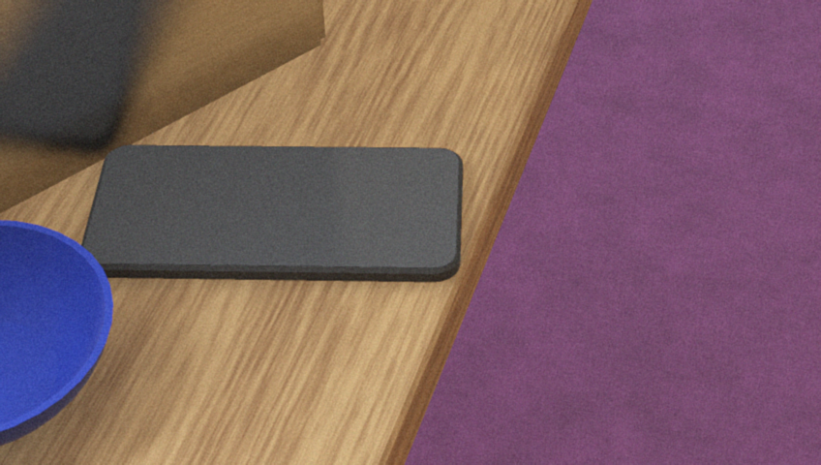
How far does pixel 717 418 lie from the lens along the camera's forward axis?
1.579 metres

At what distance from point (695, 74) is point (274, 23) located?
1.302 m

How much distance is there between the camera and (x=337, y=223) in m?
0.662

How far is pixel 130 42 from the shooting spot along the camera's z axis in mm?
679

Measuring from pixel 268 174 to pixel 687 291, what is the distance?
1.084 metres

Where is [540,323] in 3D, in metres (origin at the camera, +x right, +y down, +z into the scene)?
(0.139, 0.096, 1.675)

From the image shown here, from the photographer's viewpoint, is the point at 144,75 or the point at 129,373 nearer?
the point at 129,373

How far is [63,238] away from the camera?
622mm

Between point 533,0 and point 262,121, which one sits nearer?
point 262,121

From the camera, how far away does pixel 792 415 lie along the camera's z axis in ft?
5.181

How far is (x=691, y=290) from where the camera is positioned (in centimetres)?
170.3

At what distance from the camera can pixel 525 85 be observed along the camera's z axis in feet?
2.413

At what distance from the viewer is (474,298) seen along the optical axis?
1703 millimetres

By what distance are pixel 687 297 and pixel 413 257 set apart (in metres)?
1.091

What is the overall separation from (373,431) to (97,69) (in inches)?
8.09

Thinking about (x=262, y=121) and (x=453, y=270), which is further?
(x=262, y=121)

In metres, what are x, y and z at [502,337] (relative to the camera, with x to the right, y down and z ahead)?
(0.098, 0.111, 1.662)

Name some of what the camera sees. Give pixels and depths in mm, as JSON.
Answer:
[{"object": "phone", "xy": [278, 213], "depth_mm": 667}]
